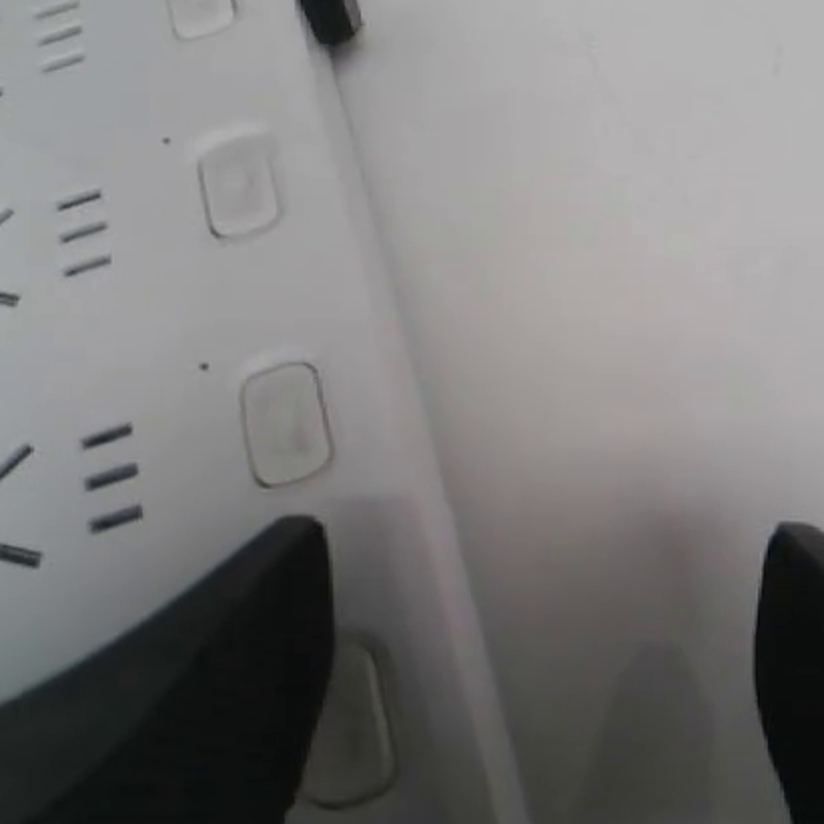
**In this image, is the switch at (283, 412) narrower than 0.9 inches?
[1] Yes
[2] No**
1

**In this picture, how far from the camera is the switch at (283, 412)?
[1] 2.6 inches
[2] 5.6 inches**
2

